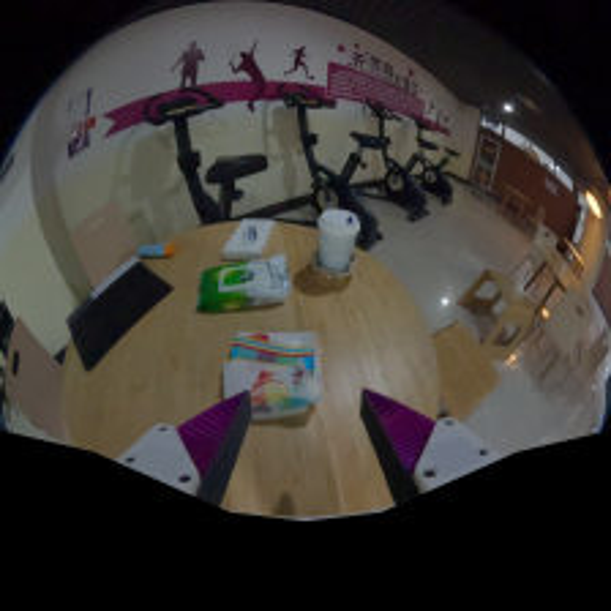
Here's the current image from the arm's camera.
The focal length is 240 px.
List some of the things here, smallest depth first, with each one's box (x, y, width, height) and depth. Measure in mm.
- white paper cup: [319, 210, 41, 63]; 463 mm
- green wet wipes pack: [196, 254, 96, 57]; 496 mm
- cardboard cup holder: [308, 251, 49, 41]; 550 mm
- blue and orange object: [139, 243, 38, 16]; 608 mm
- white box: [221, 218, 54, 41]; 608 mm
- wooden chair: [434, 322, 65, 98]; 774 mm

